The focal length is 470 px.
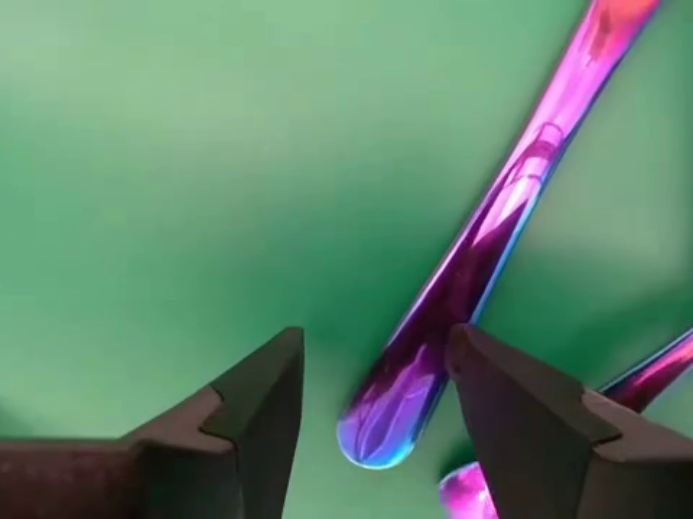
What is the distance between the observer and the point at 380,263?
0.343 ft

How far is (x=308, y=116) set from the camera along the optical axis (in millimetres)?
100

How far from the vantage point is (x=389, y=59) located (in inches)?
3.80

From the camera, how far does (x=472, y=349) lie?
0.313 ft

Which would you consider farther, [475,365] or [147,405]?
[147,405]

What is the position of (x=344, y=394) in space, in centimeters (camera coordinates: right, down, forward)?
(-0.1, 3.2, 11.1)

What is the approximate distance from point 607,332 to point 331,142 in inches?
2.88

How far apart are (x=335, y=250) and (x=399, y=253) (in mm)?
14

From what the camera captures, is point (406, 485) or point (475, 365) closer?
point (475, 365)

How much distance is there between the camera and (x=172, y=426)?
60mm

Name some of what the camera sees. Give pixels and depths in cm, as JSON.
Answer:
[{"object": "slim pink-purple iridescent handle", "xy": [480, 260], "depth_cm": 10.1}]

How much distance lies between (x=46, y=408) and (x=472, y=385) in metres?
0.107

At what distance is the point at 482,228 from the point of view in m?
0.100

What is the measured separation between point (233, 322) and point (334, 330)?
24mm

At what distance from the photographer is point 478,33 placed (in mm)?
94

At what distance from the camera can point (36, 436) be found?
12.0 centimetres

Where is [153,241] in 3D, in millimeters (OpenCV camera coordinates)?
(-45, -4, 108)
